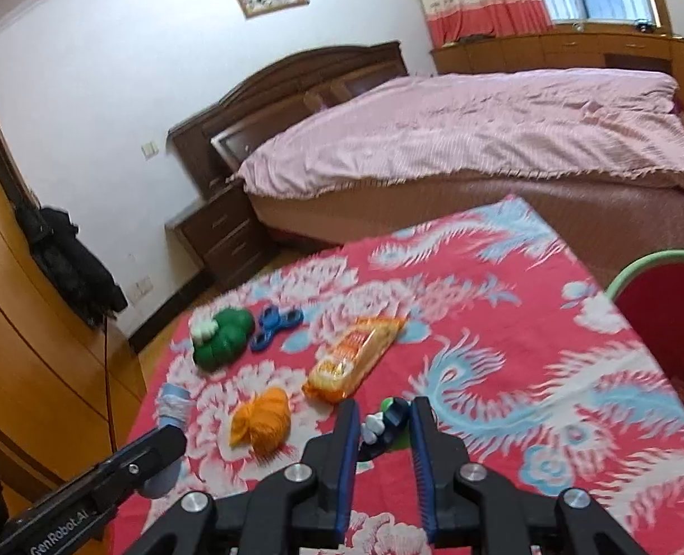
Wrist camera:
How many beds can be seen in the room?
One bed
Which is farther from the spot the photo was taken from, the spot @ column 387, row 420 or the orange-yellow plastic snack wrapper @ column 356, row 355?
the orange-yellow plastic snack wrapper
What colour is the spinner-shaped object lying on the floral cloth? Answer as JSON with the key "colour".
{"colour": "blue"}
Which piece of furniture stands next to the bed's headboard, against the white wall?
A dark brown wooden nightstand stands next to the headboard.
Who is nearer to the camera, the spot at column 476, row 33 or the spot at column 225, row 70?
the spot at column 225, row 70
